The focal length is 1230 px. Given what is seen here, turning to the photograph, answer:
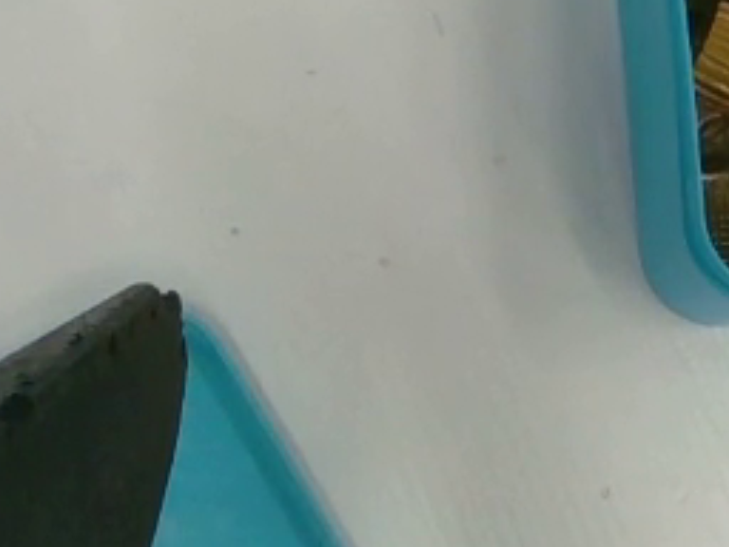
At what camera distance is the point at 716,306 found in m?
0.308

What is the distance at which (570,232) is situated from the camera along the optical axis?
0.345 metres

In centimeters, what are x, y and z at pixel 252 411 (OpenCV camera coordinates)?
(-2.8, 3.6, 33.9)

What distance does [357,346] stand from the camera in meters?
0.343

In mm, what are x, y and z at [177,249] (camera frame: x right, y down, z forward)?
(-49, -7, 347)

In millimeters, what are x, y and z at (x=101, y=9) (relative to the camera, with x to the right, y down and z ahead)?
(-73, -75, 356)

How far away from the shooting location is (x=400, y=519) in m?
0.337

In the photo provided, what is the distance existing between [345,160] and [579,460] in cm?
10.5

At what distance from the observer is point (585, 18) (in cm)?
35.3

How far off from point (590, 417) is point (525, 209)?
61 millimetres

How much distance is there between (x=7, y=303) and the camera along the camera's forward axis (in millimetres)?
347

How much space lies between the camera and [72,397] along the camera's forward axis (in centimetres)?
11.9

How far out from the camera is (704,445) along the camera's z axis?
337 mm

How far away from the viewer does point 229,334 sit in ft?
1.130

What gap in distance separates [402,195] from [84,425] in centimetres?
23.2
